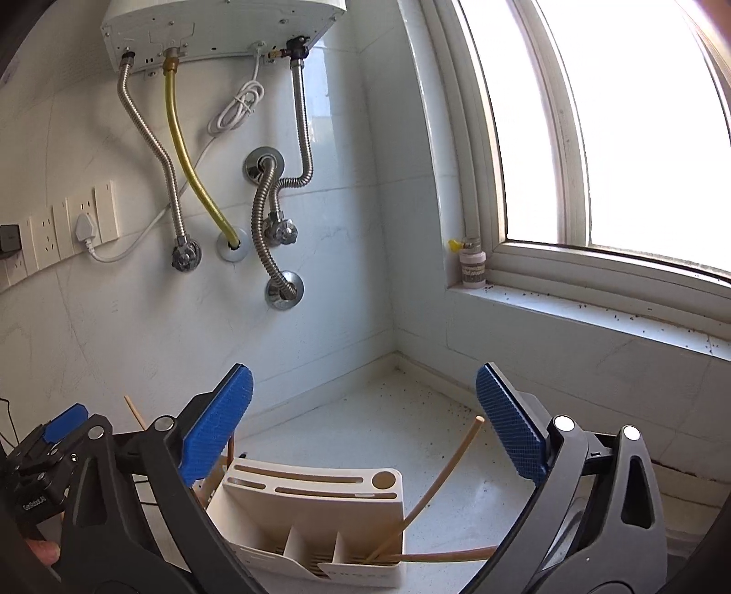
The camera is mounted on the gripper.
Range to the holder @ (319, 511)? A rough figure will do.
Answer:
The depth is 17cm.
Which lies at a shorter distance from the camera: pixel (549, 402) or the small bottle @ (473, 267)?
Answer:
Closer: pixel (549, 402)
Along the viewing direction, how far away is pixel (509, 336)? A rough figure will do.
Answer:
I'd estimate 37cm.
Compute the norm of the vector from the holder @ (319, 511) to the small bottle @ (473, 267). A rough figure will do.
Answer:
About 39cm.
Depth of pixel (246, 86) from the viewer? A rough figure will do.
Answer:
Looks like 31cm.
